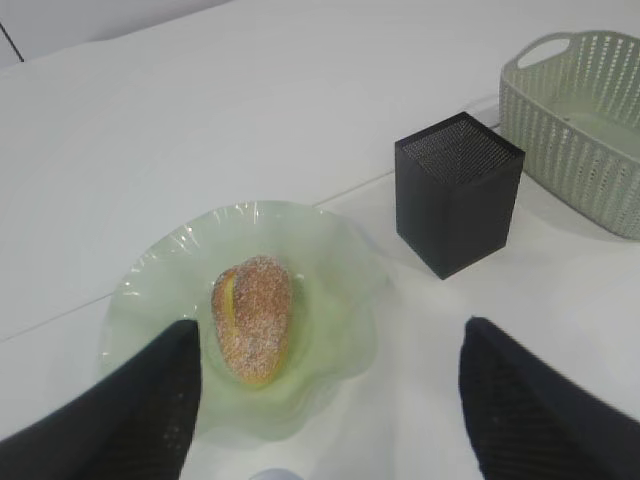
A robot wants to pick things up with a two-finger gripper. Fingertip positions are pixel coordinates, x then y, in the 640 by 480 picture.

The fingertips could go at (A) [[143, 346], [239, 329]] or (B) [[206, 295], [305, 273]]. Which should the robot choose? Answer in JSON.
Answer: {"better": "B", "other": "finger_hits_object"}

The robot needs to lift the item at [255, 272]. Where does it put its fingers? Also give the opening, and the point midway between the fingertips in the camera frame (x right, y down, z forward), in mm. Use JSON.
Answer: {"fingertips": [[203, 330], [309, 307]], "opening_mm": 84, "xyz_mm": [-50, 75, 386]}

